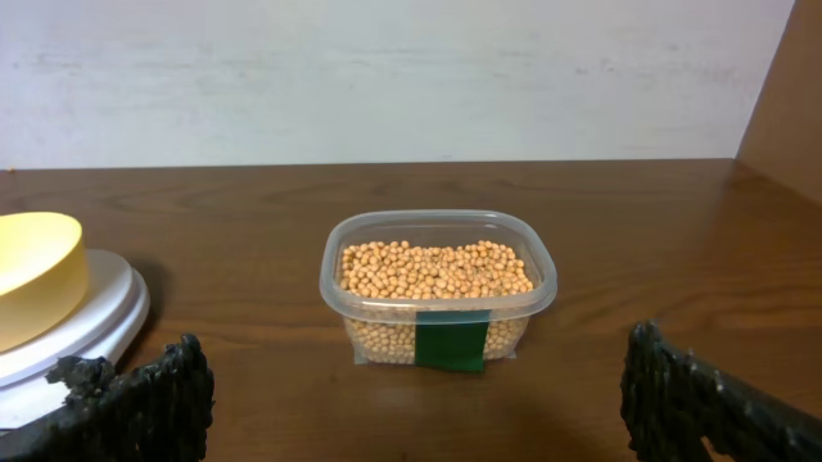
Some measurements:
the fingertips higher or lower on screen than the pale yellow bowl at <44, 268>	lower
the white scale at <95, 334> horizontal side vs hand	left
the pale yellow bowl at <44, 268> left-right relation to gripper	left
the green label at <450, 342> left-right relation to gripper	right
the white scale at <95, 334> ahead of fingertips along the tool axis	0.154 m
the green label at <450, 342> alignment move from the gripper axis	0.027 m to the right, then 0.107 m down
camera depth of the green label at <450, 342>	0.269 m
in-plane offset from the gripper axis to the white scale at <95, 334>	0.214 m to the left, then 0.112 m down
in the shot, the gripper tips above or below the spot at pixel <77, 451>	above
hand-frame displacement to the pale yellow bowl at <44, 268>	0.228 m to the left, then 0.059 m down, then 0.151 m forward
